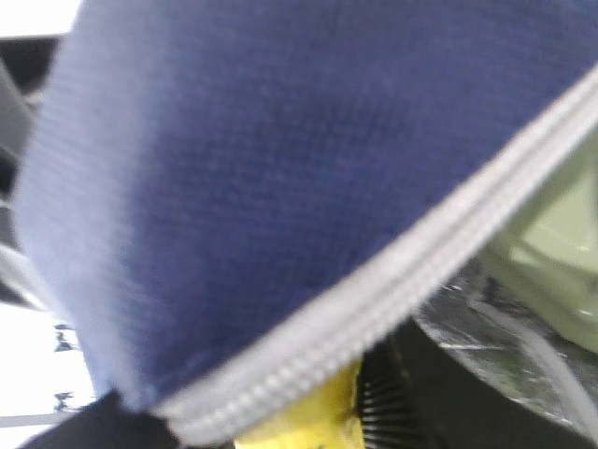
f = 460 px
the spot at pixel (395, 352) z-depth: 81 mm.
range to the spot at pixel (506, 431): 58 mm.
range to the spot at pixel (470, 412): 63 mm.
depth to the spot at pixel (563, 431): 58 mm.
